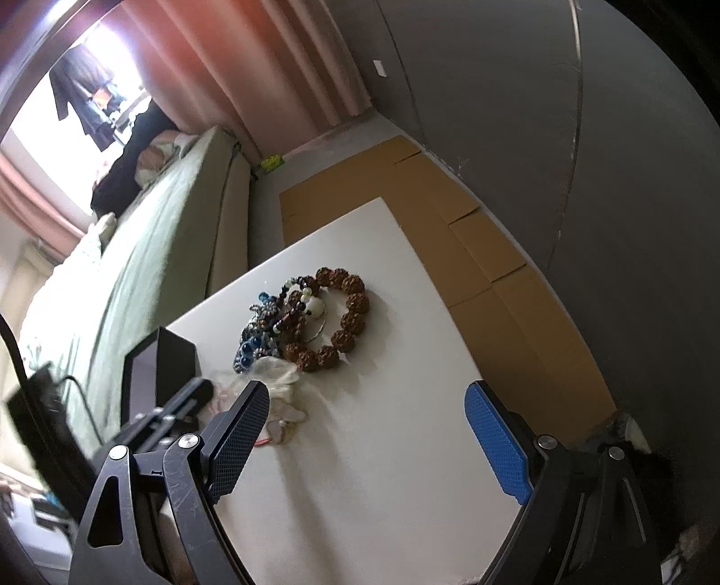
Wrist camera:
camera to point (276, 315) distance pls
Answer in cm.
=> 26.0 centimetres
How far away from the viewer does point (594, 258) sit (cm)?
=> 39.5 centimetres
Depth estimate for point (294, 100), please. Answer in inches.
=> 46.7 inches
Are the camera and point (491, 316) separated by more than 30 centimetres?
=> yes
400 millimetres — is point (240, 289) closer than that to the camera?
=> yes
